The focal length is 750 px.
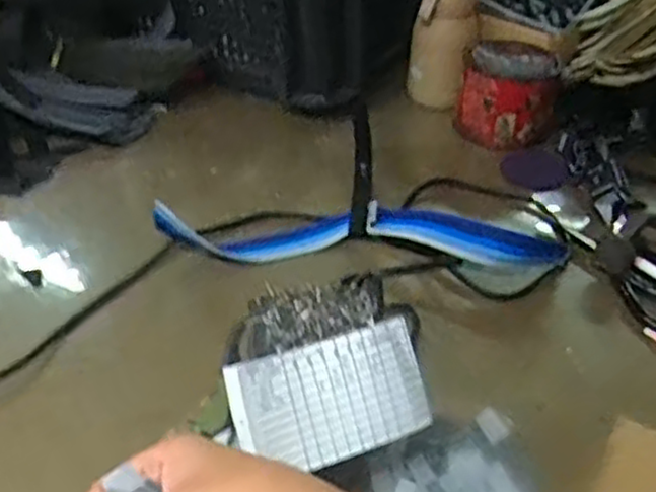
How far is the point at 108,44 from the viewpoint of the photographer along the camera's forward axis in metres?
0.944

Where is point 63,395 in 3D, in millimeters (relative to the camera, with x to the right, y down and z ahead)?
(-177, 100, 510)

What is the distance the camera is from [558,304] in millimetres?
602

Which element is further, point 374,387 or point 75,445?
point 75,445

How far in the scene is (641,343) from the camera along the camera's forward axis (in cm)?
56.5

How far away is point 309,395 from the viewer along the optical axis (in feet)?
1.277

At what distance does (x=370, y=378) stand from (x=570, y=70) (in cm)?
58.1

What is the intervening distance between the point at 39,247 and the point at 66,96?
227 mm

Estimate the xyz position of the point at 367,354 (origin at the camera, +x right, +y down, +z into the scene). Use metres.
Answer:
(0.021, 0.058, 0.400)

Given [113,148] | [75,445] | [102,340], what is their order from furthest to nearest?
[113,148]
[102,340]
[75,445]

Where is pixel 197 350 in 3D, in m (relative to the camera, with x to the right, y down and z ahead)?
(-0.092, 0.073, 0.533)

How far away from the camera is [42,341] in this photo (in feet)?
1.830

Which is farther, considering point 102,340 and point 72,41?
point 72,41

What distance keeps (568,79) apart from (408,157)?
0.233 m

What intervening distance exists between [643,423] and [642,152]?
0.404 meters

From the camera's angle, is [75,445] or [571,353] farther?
[571,353]

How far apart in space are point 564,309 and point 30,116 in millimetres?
564

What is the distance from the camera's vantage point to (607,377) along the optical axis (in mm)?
537

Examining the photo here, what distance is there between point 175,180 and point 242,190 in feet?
0.220

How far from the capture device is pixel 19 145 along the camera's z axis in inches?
30.54

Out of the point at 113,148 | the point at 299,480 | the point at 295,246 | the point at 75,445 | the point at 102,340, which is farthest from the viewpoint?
the point at 113,148

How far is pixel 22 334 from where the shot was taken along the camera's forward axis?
56.4 cm

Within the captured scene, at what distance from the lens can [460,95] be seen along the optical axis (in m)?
0.829
